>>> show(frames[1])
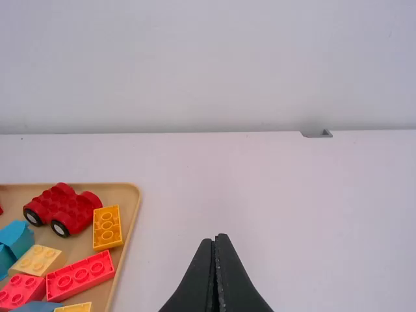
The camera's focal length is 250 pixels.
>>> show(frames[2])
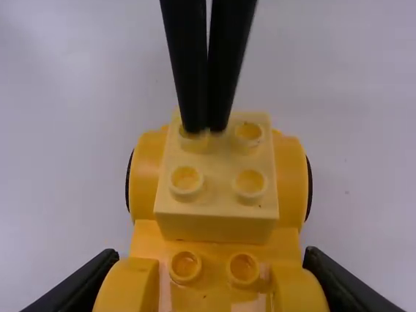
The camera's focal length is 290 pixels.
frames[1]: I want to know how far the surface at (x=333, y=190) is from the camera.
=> 409 mm.
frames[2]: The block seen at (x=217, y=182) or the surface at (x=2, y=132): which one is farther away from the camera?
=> The surface at (x=2, y=132).
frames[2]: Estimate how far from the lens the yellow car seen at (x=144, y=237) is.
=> 88 mm.
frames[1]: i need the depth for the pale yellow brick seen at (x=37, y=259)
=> 274 mm.
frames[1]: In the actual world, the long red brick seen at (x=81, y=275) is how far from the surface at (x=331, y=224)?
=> 318 mm.
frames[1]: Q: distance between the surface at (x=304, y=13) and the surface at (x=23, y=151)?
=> 606 mm.
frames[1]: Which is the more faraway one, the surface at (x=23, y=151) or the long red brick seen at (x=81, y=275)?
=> The surface at (x=23, y=151).
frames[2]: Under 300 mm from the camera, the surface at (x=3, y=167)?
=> Yes.
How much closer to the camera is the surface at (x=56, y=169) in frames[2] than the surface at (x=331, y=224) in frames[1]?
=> 210 mm.
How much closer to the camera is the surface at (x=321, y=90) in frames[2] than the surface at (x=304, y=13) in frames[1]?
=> 310 mm.
